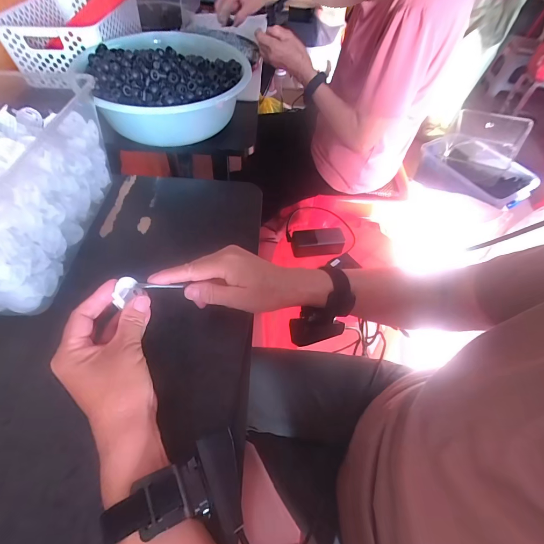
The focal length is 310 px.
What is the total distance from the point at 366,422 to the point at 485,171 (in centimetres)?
148.1

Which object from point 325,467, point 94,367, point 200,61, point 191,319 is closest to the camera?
point 94,367

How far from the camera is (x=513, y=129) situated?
140.7 cm

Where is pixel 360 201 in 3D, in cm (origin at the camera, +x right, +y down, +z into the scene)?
(27.4, -21.6, 95.5)

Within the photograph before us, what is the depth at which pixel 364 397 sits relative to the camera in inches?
17.77

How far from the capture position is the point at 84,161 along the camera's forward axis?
1.359ft

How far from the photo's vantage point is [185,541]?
20.7 cm

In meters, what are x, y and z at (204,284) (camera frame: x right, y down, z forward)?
(-0.071, 0.013, 0.323)

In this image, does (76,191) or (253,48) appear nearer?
(76,191)

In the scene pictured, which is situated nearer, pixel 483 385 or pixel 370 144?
pixel 483 385

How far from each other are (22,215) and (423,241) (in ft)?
4.385

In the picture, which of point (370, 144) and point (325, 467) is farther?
point (370, 144)

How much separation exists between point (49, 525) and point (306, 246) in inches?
25.35

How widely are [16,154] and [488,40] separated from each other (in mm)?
2299

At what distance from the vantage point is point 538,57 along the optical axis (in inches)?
74.46

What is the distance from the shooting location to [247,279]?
0.316 metres

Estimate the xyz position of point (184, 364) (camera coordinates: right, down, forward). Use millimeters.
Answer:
(-93, 98, 329)

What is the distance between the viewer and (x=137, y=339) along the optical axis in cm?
27.3

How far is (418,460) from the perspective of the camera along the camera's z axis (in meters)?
0.281

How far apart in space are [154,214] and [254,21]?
2.360ft

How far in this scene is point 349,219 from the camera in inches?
40.24

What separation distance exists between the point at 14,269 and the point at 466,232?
144.8 cm

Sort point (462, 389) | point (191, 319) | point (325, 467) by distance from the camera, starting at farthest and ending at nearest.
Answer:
point (325, 467) → point (191, 319) → point (462, 389)
